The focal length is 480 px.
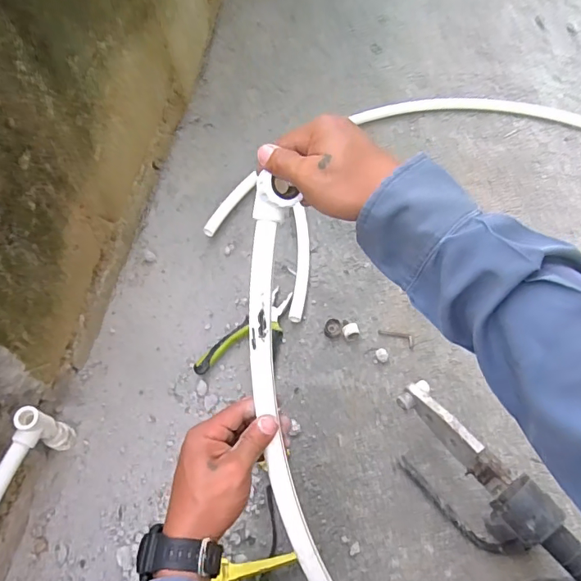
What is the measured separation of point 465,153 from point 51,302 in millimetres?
785

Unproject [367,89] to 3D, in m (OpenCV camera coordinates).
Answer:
(0.166, -0.432, 1.023)

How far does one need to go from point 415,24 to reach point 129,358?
0.98 m

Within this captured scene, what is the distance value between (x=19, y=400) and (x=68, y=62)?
1.458 ft

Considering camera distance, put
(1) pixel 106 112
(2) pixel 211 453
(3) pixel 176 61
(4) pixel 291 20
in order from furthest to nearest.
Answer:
(4) pixel 291 20 > (3) pixel 176 61 > (1) pixel 106 112 > (2) pixel 211 453

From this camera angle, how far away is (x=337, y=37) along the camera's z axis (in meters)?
1.09

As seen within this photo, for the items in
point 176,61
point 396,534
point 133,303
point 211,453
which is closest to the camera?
point 211,453

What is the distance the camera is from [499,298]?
30.3 cm

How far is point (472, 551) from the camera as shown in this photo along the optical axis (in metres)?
0.61

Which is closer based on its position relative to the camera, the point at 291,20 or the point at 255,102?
the point at 255,102

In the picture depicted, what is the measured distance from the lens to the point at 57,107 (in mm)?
594

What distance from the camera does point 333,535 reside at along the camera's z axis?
2.049 feet

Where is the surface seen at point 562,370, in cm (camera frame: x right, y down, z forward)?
(16.4, 4.8, 28.9)

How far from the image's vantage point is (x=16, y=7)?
0.51 meters

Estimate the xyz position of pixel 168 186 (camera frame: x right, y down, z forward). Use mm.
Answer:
(-234, -199, 909)

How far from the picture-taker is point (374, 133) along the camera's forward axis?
3.173 ft

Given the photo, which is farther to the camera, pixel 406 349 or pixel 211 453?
pixel 406 349

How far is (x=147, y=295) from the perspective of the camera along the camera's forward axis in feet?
2.63

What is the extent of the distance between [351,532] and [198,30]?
98.5cm

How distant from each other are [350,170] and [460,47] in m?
0.92

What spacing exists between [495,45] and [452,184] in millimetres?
954

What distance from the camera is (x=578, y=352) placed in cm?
28.4

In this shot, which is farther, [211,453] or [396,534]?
[396,534]
